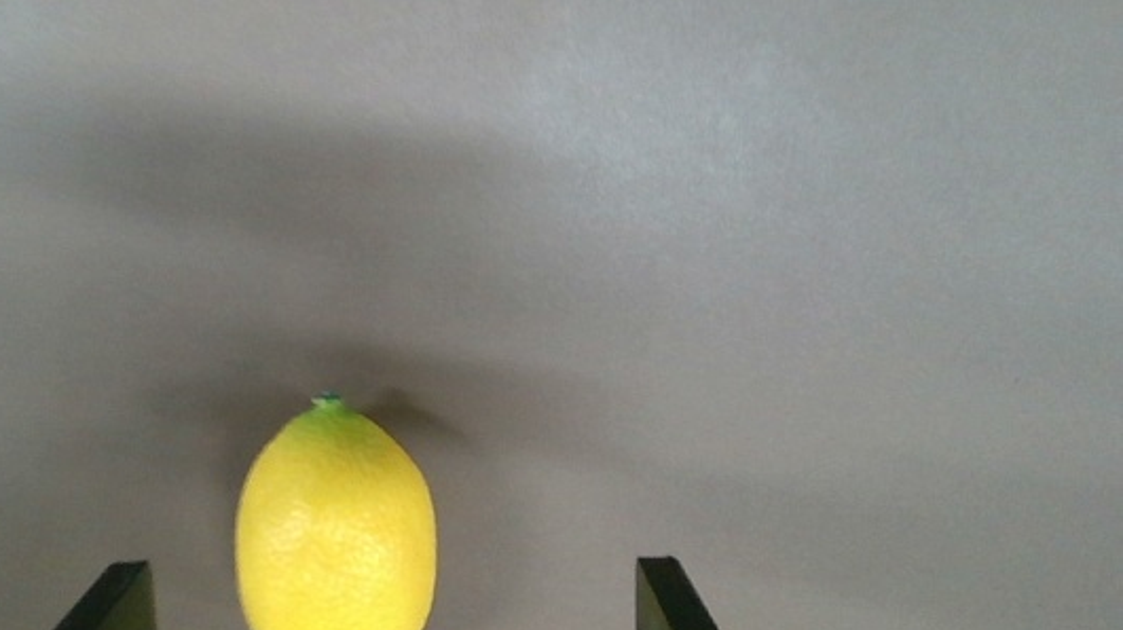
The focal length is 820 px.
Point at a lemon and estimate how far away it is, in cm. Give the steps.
Position in the image: (335, 546)
Endpoints: (235, 517), (437, 548)
Span in pixels = √((437 − 235)² + (548 − 517)²) = 204 px
Physical span ≈ 5.5 cm
Depth = focal length × physical span / span in pixels = 820 × 5.5 / 204 = 22.1 cm
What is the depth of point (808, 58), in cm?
24.6
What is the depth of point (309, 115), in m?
0.25
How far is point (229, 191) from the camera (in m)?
0.25
